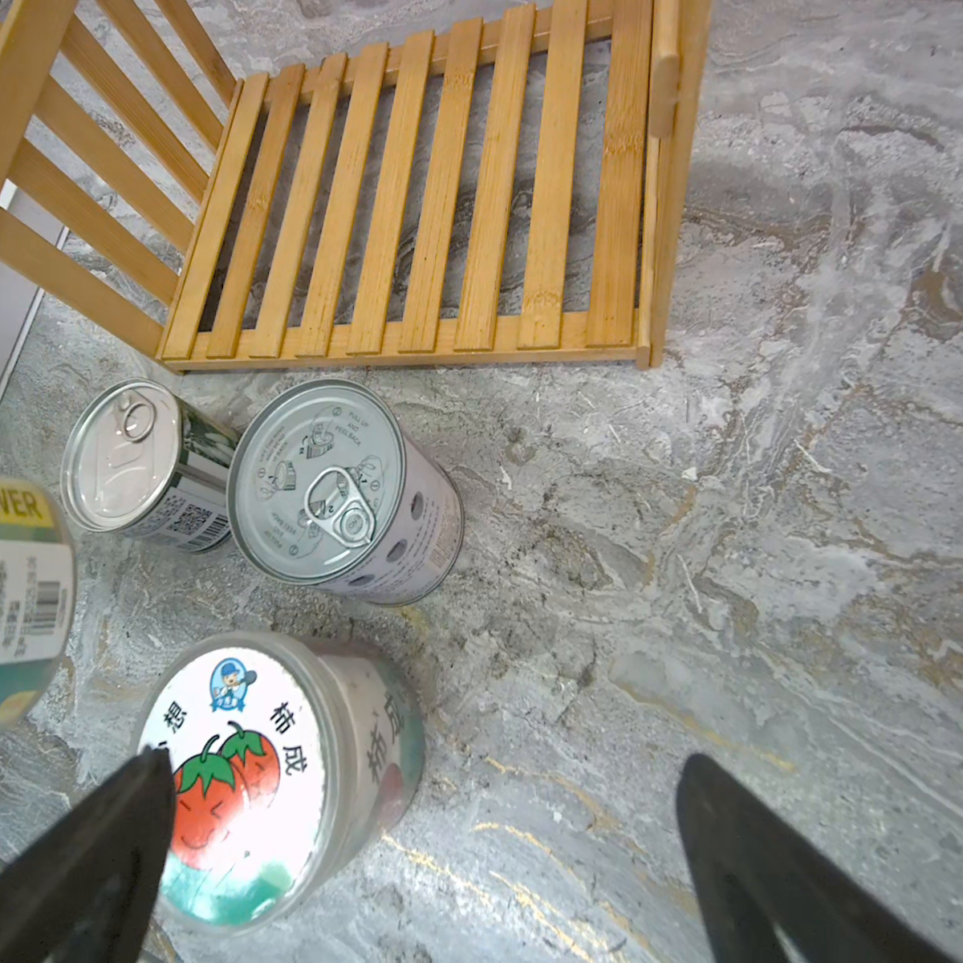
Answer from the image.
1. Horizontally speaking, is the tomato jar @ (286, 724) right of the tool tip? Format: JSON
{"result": false}
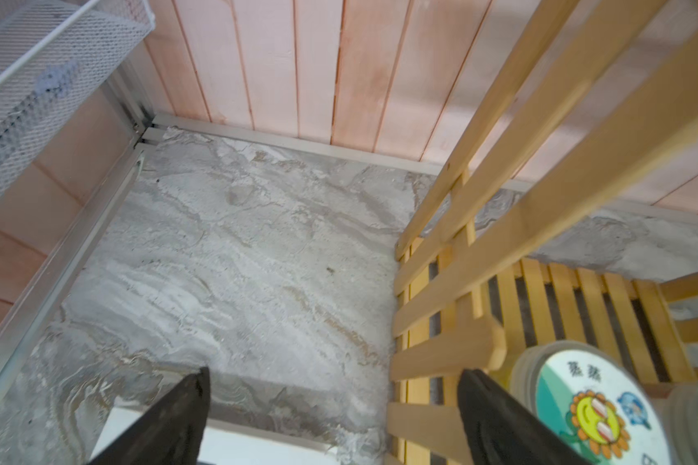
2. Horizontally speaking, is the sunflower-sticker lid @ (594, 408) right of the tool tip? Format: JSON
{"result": true}
